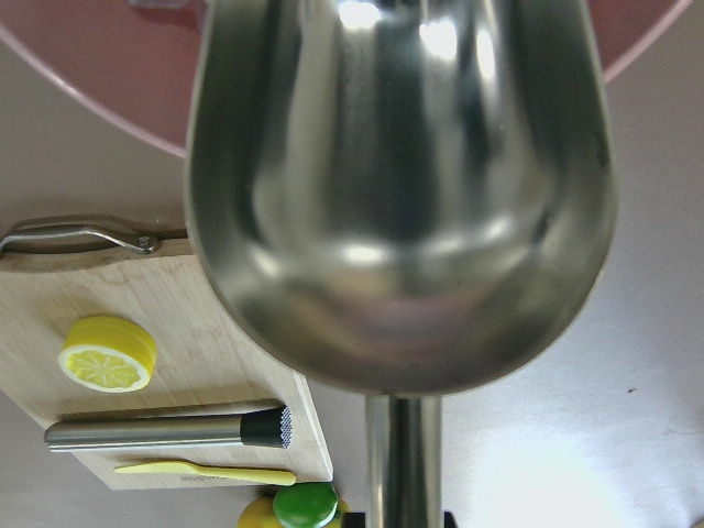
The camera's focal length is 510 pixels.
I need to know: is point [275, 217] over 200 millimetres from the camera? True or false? false
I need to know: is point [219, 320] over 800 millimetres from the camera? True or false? false
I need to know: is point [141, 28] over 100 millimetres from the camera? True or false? true
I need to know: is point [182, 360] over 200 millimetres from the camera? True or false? true
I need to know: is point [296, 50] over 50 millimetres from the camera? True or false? true
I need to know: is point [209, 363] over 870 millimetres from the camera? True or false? false
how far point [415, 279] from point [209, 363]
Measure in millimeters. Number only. 296
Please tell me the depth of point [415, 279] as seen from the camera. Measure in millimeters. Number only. 113
